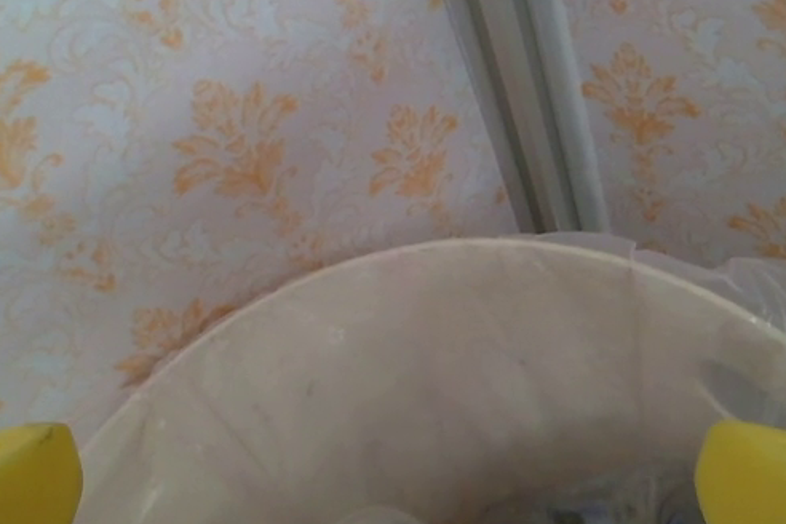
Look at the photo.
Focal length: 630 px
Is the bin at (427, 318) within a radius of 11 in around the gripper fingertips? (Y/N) Y
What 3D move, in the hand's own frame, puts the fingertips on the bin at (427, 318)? right by 0.6 in, then down by 2.5 in, then forward by 4.9 in
